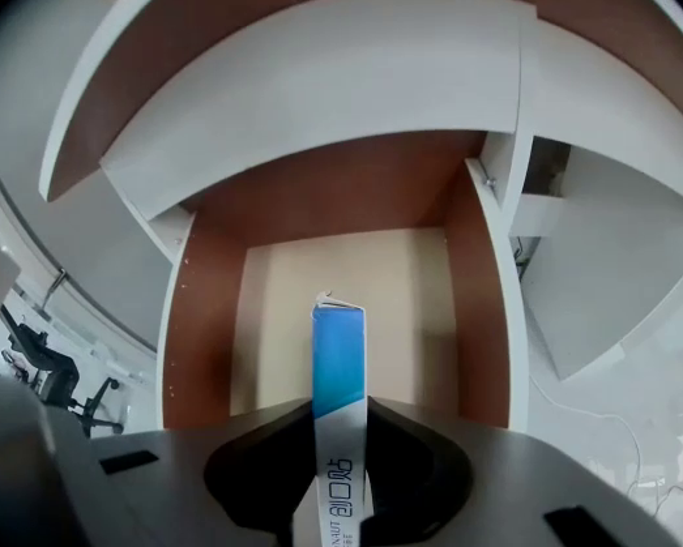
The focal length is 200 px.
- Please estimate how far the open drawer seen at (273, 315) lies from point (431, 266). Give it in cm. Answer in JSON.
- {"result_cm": 20.1}
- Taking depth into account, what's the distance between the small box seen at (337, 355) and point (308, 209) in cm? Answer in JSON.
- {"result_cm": 17.1}
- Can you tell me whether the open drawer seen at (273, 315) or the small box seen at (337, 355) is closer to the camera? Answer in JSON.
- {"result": "small box"}
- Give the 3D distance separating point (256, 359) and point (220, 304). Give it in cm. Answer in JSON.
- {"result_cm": 8.4}
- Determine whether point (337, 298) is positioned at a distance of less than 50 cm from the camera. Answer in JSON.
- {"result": true}
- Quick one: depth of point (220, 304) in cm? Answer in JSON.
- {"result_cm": 22.8}
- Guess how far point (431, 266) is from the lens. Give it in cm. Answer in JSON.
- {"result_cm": 21.2}
